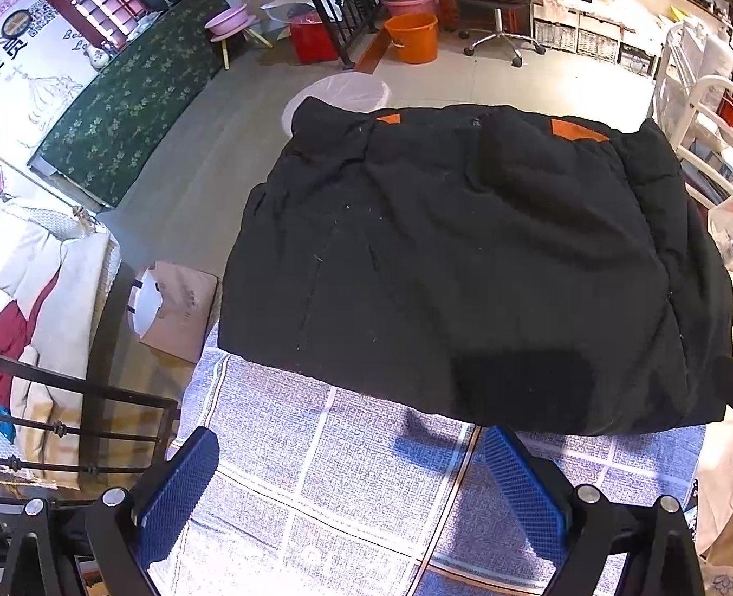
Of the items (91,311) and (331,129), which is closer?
(331,129)

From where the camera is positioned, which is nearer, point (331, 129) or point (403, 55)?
point (331, 129)

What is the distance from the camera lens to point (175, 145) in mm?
1724

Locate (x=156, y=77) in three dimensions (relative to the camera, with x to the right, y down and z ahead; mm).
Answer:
(-1415, -1595, 1586)

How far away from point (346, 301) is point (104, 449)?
5.029ft

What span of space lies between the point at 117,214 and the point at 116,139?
511 millimetres

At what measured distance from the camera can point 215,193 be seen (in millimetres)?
1368

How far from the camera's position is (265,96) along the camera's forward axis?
1.620 metres

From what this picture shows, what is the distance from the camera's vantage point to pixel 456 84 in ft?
4.571

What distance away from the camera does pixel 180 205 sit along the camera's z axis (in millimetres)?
1426

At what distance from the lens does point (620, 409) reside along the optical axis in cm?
17.7

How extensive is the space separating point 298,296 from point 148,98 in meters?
2.386

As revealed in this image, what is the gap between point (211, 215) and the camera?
1317mm

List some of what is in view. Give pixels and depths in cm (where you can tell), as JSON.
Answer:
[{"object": "black iron railing", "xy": [44, 399]}, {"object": "blue checked cloth", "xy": [331, 508], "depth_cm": 33.0}, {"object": "black padded jacket", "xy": [478, 269], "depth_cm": 22.8}]

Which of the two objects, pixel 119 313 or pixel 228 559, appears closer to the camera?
pixel 228 559

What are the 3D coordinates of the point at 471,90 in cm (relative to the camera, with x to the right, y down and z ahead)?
(52.2, -103.3, 135.3)

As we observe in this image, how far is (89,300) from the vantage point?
926mm

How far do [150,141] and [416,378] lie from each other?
2422 mm
